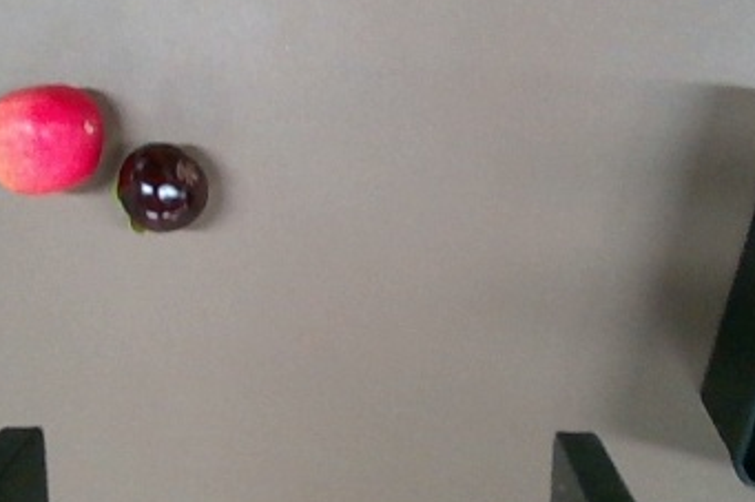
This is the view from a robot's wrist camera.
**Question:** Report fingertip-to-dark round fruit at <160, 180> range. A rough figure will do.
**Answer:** approximately 41 cm

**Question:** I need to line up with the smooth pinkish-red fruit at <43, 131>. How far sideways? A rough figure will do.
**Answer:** 19 cm to the left

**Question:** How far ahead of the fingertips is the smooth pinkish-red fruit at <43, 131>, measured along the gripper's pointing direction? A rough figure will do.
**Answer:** approximately 39 cm

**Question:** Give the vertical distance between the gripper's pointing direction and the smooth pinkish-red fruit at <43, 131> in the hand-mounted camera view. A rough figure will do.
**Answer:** 4 cm up

